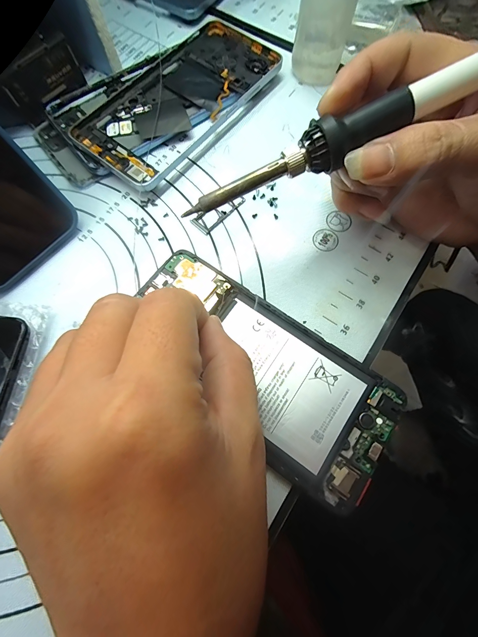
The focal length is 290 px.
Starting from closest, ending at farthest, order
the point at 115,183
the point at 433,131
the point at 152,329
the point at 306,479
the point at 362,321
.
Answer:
the point at 152,329, the point at 433,131, the point at 306,479, the point at 362,321, the point at 115,183

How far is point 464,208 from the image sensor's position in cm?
15.9

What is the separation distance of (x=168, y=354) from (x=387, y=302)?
14.9 centimetres

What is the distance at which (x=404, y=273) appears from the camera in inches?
7.30

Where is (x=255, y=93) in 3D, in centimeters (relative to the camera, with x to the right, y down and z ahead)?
(1.3, -17.6, 22.9)

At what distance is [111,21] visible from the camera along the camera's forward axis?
0.262m

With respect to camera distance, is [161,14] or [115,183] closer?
[115,183]

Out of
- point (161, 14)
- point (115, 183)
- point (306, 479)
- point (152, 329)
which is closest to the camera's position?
point (152, 329)

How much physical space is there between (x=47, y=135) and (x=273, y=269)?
19.9 centimetres

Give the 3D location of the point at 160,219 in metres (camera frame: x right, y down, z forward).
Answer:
(-0.053, -0.067, 0.200)

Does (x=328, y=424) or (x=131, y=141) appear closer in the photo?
(x=328, y=424)

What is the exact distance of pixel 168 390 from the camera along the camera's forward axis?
0.075 meters

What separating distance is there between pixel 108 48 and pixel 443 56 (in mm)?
226

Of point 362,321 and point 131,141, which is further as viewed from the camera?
point 131,141

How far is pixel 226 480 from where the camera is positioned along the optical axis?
8.2 cm

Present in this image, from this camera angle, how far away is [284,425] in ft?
0.493

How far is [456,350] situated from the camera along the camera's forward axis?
0.417m

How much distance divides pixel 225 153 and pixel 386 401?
0.652 feet

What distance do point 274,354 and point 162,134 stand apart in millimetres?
178

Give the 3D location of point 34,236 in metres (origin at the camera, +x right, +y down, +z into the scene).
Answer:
(-0.176, -0.071, 0.252)

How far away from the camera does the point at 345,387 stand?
0.514 ft

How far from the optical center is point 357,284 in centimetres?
18.4
